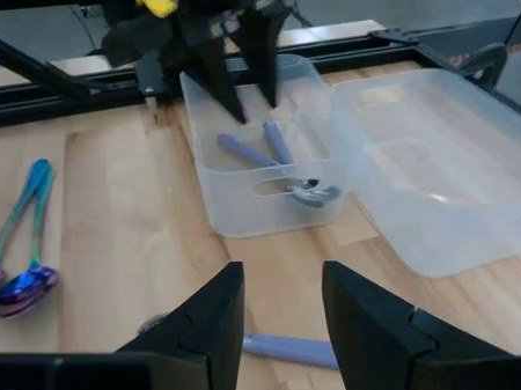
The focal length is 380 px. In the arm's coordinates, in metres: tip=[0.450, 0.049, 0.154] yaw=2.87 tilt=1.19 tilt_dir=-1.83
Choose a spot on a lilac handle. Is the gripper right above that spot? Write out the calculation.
Lilac handle: at (310, 352)
Spot straight below the gripper: below the image
Error right in the image ≈ 0.026 m
Error up in the image ≈ 0.056 m
Image right, in the arm's axes = (cos(yaw), sin(yaw)) = (cos(2.87), sin(2.87)) = (-0.963, 0.268)
Image up, in the arm's axes = (-sin(yaw), cos(yaw)) = (-0.268, -0.963)
Move = error right × image right + error up × image up = 0.026 × (-0.963, 0.268) + 0.056 × (-0.268, -0.963) = (-0.040, -0.047) m
New position = tip + move = (0.450, 0.049) + (-0.040, -0.047) = (0.410, 0.002) m
Distance to move = √((-0.040)² + (-0.047)²) = 0.062 m
Lined up (within 0.02 m)? 0.062 ≥ 0.02, so no
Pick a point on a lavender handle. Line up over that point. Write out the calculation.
Lavender handle: at (228, 142)
Spot straight below the gripper: below the image
Error right in the image ≈ -0.045 m
Error up in the image ≈ 0.311 m
Image right, in the arm's axes = (cos(yaw), sin(yaw)) = (cos(2.87), sin(2.87)) = (-0.963, 0.268)
Image up, in the arm's axes = (-sin(yaw), cos(yaw)) = (-0.268, -0.963)
Move = error right × image right + error up × image up = -0.045 × (-0.963, 0.268) + 0.311 × (-0.268, -0.963) = (-0.040, -0.312) m
New position = tip + move = (0.450, 0.049) + (-0.040, -0.312) = (0.410, -0.263) m
Distance to move = √((-0.040)² + (-0.312)²) = 0.315 m
Lined up already (within 0.02 m)? 0.315 ≥ 0.02, so no
